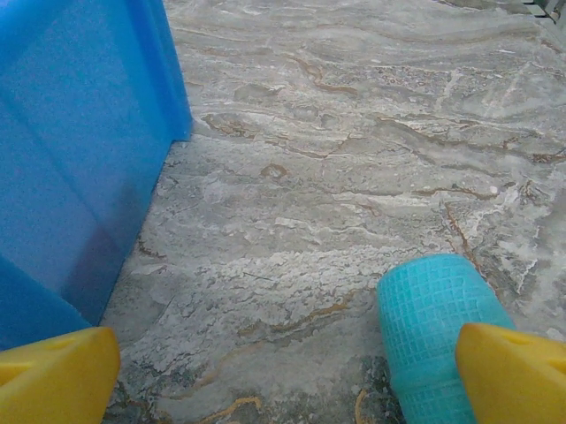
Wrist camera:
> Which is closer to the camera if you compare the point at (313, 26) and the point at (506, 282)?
the point at (506, 282)
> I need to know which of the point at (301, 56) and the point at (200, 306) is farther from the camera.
the point at (301, 56)
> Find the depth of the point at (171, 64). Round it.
about 18 centimeters
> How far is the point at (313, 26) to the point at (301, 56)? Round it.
about 5 centimeters
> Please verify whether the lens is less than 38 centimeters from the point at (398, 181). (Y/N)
Y
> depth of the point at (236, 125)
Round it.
about 23 centimeters
